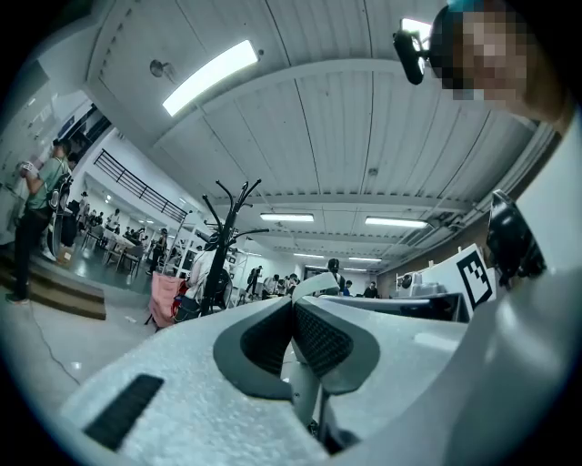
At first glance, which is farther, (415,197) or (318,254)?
(318,254)

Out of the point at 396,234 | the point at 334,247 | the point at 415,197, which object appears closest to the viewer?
the point at 415,197

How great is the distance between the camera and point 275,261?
4.412 meters

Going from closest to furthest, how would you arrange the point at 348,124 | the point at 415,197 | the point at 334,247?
1. the point at 348,124
2. the point at 415,197
3. the point at 334,247

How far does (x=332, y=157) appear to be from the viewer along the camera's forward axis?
5.599ft

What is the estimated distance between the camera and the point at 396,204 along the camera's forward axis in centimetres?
202.7

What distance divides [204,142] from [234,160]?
561mm

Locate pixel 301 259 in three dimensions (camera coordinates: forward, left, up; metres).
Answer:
(4.662, -0.345, -1.015)

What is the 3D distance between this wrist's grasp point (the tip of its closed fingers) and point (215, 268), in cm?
59.9

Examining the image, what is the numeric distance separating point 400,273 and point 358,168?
403.3cm

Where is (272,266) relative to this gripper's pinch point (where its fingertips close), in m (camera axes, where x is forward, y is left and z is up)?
(4.236, 0.626, -1.108)

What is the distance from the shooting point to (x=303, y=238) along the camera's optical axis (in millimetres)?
4004

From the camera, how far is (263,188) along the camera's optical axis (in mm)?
2634

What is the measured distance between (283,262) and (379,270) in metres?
3.404

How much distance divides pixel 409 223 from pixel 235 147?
3.163m

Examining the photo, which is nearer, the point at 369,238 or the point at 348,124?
the point at 348,124

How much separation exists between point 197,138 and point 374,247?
4.965 metres

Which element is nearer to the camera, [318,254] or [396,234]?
[396,234]

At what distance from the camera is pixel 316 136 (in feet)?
4.830

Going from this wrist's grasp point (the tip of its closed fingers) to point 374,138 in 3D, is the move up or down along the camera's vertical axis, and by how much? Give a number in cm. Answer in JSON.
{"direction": "up", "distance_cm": 114.1}

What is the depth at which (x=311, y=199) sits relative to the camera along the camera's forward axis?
2.541 meters

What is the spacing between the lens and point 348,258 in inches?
170.60

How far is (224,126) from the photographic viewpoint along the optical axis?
144.5 cm

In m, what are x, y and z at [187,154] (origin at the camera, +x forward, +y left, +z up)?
(1.918, 1.840, 1.355)

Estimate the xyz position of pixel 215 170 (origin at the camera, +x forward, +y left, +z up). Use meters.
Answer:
(2.303, 1.432, 1.137)

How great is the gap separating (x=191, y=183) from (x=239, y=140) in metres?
1.770

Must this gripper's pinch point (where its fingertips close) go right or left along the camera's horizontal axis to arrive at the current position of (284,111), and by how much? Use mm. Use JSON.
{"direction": "left", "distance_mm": 88}
